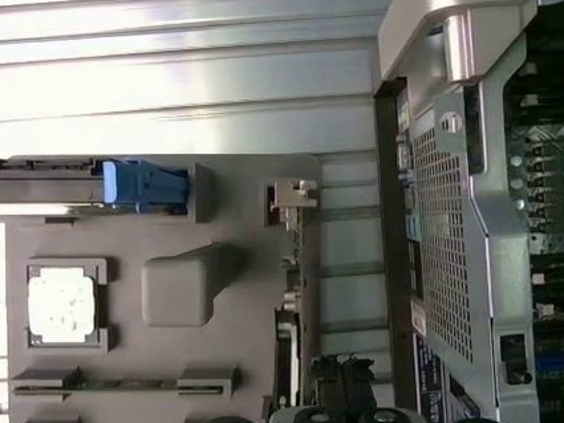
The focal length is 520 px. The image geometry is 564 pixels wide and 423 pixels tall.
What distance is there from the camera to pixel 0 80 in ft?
1.25

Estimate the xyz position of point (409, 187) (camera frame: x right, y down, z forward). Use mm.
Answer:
(82, -15, 331)

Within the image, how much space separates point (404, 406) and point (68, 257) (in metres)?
0.25

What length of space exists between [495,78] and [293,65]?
0.18 m

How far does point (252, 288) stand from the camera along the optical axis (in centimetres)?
36.5

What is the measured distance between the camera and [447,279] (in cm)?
25.6

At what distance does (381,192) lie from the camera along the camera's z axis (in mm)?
350

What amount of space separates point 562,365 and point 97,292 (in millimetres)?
320

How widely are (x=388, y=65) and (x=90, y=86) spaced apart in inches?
8.32

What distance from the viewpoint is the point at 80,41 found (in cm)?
37.7

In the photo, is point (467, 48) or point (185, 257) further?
point (185, 257)

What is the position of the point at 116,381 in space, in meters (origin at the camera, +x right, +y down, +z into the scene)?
(-0.114, 0.118, 0.364)

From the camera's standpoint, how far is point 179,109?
0.37 metres

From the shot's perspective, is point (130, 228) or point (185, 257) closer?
point (185, 257)

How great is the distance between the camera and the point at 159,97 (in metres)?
0.37

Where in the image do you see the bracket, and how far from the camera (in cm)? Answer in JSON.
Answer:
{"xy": [291, 195], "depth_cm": 24.4}

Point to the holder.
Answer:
[154, 218]

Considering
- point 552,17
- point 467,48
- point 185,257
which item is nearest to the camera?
point 467,48

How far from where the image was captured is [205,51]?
14.64 inches
